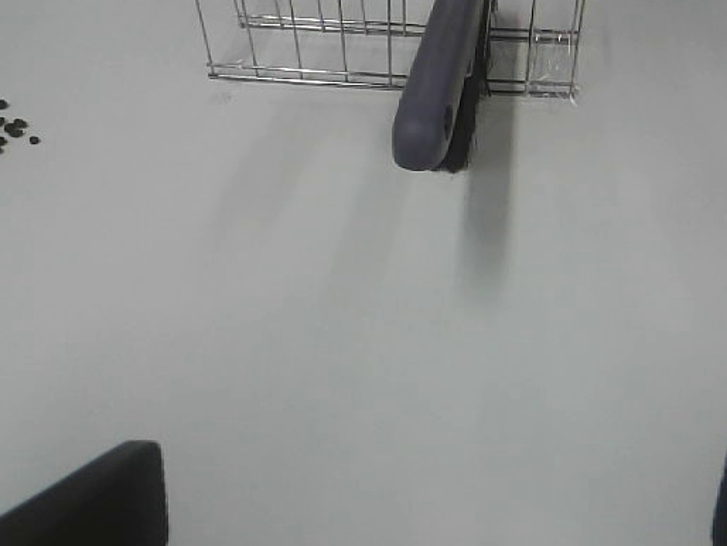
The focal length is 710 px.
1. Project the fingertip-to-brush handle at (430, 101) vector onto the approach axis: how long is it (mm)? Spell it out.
two hundred fifty-six millimetres
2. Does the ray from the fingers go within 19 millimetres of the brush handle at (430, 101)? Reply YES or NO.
NO
